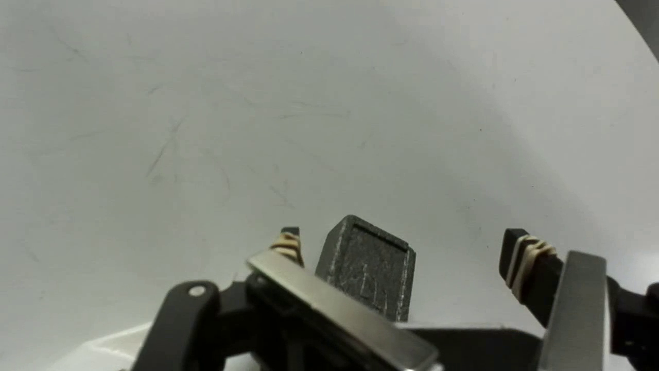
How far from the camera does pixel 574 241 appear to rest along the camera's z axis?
1.096 feet

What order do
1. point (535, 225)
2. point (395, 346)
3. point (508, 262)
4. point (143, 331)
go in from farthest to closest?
point (535, 225) > point (143, 331) > point (508, 262) > point (395, 346)

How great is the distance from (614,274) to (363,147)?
0.911 ft

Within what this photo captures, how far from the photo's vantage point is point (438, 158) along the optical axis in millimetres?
286

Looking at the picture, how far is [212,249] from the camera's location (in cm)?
21.3

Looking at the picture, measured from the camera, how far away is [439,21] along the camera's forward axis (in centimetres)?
30.4

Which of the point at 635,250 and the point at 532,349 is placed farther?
the point at 635,250

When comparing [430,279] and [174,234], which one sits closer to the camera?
[174,234]

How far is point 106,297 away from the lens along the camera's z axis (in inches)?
7.44

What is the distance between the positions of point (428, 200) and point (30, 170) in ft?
0.779

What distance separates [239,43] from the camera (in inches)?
9.27

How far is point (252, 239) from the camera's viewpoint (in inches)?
8.75

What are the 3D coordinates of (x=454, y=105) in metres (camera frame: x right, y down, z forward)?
(0.098, -0.065, 0.300)

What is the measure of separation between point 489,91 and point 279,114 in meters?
0.186

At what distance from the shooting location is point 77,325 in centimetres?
18.3

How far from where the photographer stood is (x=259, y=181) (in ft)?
0.750

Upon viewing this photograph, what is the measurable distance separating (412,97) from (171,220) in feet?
0.619

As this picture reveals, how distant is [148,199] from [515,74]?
309 mm

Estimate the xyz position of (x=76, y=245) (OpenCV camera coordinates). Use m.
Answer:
(-0.126, 0.029, 0.187)

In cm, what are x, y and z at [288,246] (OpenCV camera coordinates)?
(-1.5, 2.1, 13.7)

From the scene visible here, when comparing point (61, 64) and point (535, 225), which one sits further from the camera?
point (535, 225)

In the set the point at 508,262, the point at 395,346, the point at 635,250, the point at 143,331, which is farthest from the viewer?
the point at 635,250
